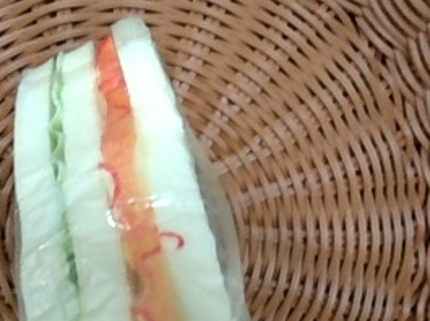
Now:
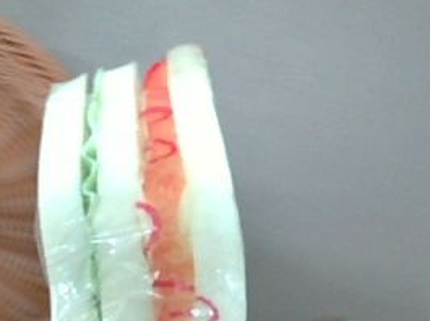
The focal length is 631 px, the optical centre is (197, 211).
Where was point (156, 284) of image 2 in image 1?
moved
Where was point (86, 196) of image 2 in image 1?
moved
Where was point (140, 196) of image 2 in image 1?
moved
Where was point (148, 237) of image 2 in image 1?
moved
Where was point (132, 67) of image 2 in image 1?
moved
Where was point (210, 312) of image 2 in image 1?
moved
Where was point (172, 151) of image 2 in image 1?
moved
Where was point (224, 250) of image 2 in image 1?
moved
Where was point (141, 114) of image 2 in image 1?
moved
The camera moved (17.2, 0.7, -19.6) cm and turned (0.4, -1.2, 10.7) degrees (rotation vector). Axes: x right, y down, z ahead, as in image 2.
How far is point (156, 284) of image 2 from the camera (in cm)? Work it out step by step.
Match in image 1: it moved, so can't triangulate
Depth ≈ 14.5 cm
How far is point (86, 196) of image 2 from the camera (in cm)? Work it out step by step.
Match in image 1: it moved, so can't triangulate
Depth ≈ 15.9 cm
